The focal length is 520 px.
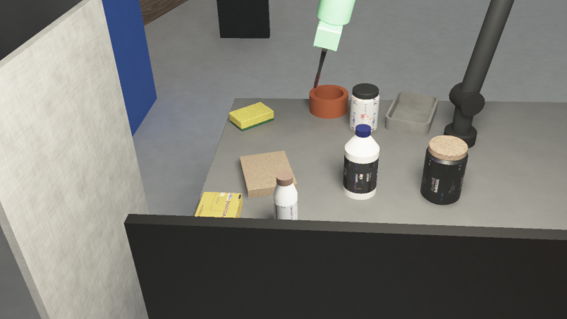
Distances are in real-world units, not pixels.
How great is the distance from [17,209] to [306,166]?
59.1 centimetres

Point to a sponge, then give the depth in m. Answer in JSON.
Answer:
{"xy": [251, 116], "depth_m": 1.290}

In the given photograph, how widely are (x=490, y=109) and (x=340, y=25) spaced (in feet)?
1.954

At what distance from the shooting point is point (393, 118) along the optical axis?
4.310 feet

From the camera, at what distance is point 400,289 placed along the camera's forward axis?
72.8 cm

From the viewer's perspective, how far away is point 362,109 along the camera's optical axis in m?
1.219

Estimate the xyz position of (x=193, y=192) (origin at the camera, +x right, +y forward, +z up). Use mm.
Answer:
(-431, 2474, -157)

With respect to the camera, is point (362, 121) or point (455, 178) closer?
point (455, 178)

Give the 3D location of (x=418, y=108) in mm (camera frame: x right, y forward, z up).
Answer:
(352, 1353, 133)

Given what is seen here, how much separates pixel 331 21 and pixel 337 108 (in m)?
0.400

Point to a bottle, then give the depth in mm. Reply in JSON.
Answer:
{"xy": [285, 197], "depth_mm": 906}

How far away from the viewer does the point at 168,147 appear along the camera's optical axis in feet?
9.238

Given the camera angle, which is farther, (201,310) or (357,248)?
(201,310)

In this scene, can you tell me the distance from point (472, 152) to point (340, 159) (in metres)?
0.299

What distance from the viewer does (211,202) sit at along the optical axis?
39.66 inches

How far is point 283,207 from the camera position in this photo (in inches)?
36.05

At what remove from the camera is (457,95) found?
3.751 feet

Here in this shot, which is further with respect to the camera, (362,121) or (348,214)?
(362,121)

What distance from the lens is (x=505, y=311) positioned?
734 mm

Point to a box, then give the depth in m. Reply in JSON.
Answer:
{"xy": [263, 172], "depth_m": 1.099}
